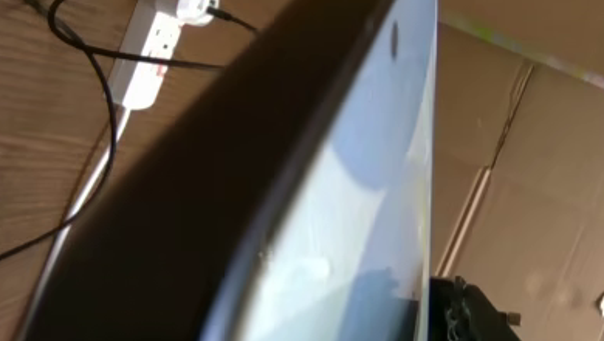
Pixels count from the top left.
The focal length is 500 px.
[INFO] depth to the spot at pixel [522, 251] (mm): 870
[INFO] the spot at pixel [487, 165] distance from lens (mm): 880
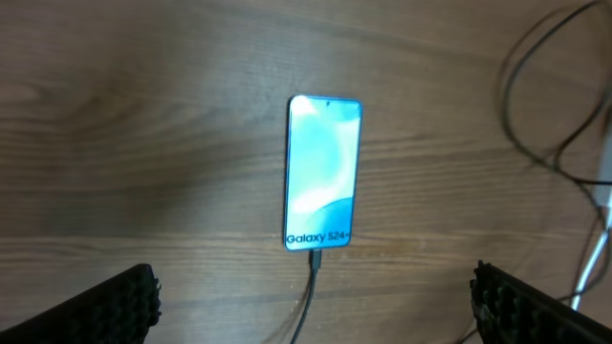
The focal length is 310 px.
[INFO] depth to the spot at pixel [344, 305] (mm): 370
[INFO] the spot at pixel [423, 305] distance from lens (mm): 410
